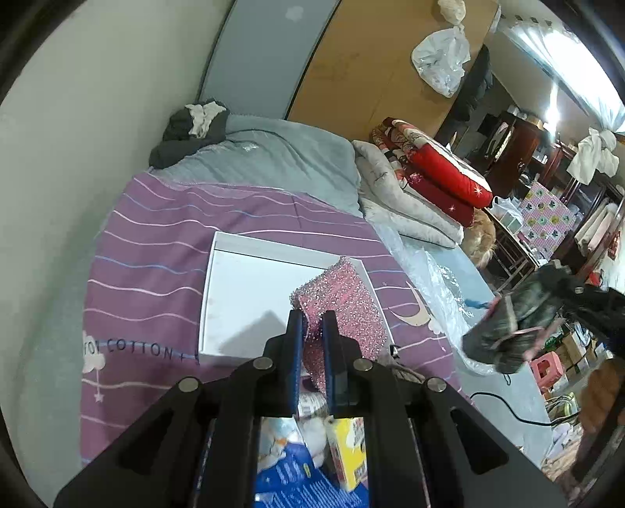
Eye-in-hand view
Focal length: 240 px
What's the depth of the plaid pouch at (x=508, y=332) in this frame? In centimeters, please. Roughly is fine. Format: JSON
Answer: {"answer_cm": 12}
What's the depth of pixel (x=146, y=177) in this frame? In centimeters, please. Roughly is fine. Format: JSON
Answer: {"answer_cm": 35}
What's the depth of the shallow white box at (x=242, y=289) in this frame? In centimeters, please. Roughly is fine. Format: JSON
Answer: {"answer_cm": 33}
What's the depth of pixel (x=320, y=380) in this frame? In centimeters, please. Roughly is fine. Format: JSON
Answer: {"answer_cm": 12}
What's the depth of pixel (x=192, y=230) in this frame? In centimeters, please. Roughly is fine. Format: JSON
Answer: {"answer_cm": 33}
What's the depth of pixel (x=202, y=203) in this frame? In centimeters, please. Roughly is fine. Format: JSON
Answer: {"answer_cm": 38}
